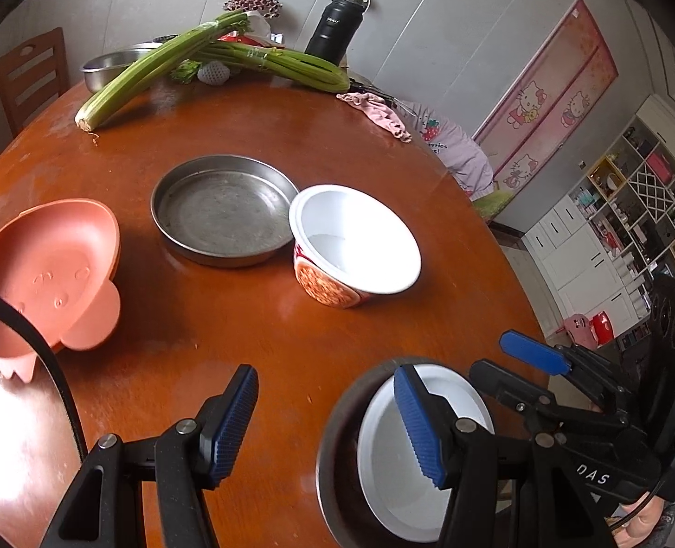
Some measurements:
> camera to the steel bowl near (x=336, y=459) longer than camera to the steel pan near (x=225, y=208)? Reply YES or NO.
NO
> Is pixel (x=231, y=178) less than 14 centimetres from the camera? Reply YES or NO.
NO
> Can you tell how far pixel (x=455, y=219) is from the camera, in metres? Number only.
0.423
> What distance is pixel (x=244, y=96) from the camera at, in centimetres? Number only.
41.6
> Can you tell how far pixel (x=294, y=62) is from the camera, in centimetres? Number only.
46.4
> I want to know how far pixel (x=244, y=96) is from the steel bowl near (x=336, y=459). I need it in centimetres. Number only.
53.1
